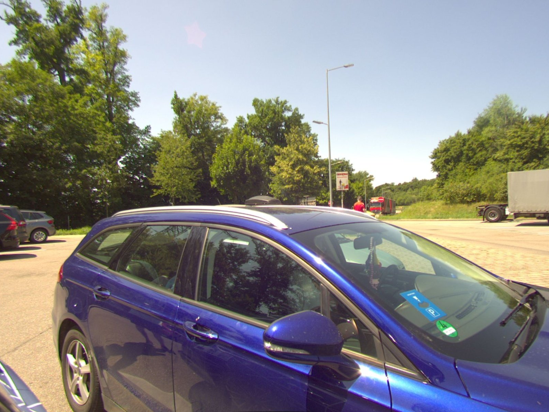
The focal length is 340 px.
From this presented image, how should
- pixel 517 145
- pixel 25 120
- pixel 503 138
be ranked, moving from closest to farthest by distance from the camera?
pixel 25 120, pixel 517 145, pixel 503 138

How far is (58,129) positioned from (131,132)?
40.8ft

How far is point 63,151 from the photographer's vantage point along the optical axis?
25147 mm

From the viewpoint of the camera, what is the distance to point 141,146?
1556 inches

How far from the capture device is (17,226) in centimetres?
1097

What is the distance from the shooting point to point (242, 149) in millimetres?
35571

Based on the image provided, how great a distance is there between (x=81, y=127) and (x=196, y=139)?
15.8 meters

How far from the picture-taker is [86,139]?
27.9 m

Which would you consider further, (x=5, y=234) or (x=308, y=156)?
(x=308, y=156)

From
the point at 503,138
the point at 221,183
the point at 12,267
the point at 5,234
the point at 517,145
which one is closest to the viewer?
the point at 12,267

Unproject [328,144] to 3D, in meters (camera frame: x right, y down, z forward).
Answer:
(4.29, -4.72, 27.09)

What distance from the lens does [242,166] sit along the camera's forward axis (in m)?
34.9

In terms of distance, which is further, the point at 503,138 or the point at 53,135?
the point at 503,138

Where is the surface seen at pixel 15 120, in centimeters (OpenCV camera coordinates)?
(-2002, -643, 2667)

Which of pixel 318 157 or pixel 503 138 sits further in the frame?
pixel 503 138

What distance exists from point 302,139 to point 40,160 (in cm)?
1998

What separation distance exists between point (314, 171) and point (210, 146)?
32359 mm

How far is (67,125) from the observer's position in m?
30.9

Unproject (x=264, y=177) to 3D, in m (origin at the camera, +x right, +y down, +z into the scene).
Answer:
(-1.13, -3.07, 37.90)

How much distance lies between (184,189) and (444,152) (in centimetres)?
3565

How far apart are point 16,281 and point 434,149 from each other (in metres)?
51.4

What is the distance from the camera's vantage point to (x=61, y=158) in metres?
28.0

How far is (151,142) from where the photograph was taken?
48.2 meters
